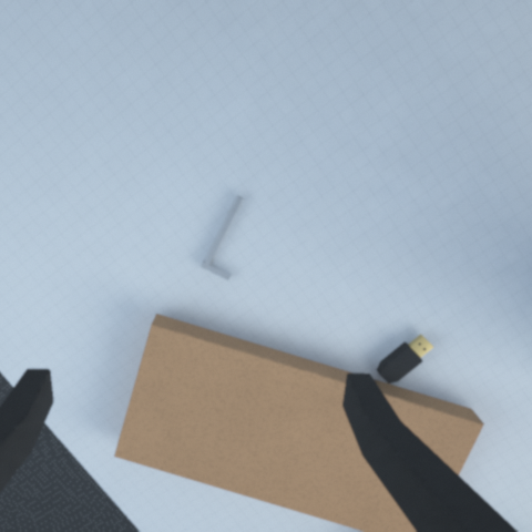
Input: Teleop check — nudging the hand 0.33 metres forward, would it still be short of the plug at (403, 359)?
Output: no
Input: Teleop check — nudging the hand 0.068 metres forward, would it still be short of the box at (272, 426)?
Output: yes
Input: Teleop check — nudging the hand 0.44 metres forward, would it still be short of the hex key at (220, 241)?
Output: no
